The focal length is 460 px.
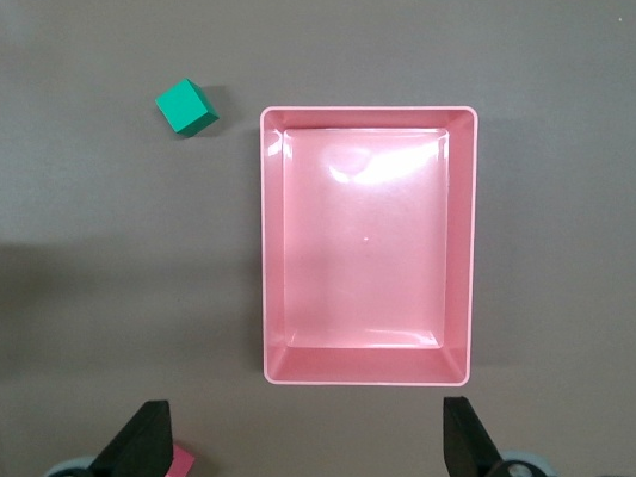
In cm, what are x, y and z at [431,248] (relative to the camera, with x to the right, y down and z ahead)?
(15.2, 1.4, 61.4)

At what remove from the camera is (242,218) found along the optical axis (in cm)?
62.9

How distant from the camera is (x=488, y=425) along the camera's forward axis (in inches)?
24.95

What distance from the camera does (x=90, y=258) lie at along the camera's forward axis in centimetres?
65.1

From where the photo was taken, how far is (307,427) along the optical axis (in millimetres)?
654

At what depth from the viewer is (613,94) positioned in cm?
57.5

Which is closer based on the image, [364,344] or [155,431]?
[155,431]

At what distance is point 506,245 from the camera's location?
606 millimetres

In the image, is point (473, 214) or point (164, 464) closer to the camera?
point (164, 464)

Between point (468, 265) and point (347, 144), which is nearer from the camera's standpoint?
point (468, 265)

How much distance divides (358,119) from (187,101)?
8.24 inches

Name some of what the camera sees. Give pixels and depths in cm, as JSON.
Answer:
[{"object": "pink plastic tray", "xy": [459, 246], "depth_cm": 55.4}]

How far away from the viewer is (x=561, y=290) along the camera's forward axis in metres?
0.606

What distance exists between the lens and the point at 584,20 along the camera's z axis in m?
0.569

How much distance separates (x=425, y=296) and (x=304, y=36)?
0.379m

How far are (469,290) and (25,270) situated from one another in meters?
0.599

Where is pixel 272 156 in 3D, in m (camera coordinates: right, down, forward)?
(-0.054, -0.099, 0.563)

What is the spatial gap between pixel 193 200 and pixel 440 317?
371 millimetres
